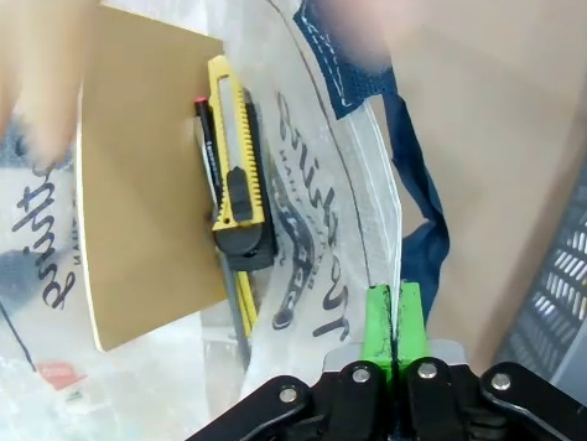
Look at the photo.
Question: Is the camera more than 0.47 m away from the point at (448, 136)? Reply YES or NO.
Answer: NO.

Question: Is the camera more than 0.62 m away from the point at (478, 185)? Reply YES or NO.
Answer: NO.

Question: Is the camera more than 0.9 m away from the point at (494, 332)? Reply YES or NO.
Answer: NO.

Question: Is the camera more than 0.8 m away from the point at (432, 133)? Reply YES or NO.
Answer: NO.

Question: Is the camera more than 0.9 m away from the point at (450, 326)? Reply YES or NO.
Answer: NO.

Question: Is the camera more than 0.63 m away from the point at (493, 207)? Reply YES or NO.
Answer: NO.

